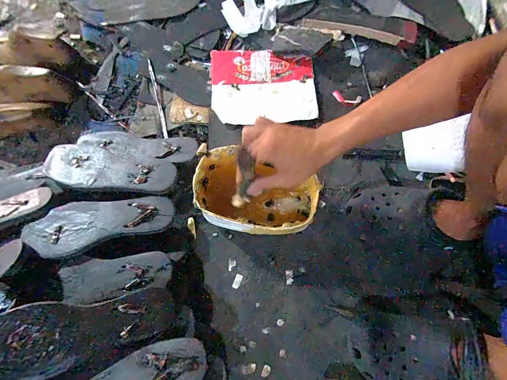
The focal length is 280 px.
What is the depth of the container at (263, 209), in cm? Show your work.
Edge pixels: (192, 178), (317, 209)
Physical size ≈ 22.5 cm
Size in the image = √((317 − 192)² + (209 − 178)²) = 129 px
Depth = focal length × physical size ÷ size in the image = 280 × 22.5 ÷ 129 = 48.8 cm
